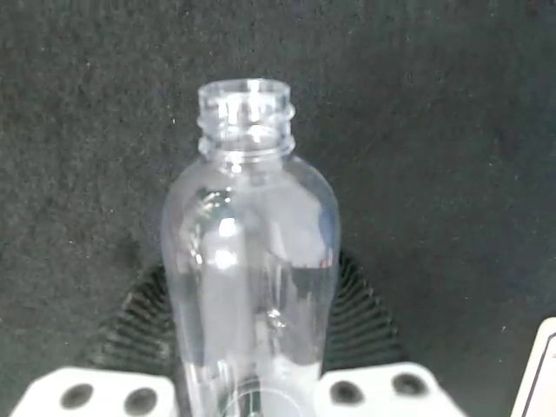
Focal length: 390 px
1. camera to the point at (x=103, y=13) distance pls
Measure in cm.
15.7cm.
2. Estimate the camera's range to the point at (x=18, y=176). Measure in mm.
172mm.
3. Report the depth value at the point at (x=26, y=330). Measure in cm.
19.1cm.
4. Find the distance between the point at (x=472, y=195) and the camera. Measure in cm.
18.8cm.
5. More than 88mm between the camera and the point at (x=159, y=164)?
Yes.
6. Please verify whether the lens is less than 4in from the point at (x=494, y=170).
No.
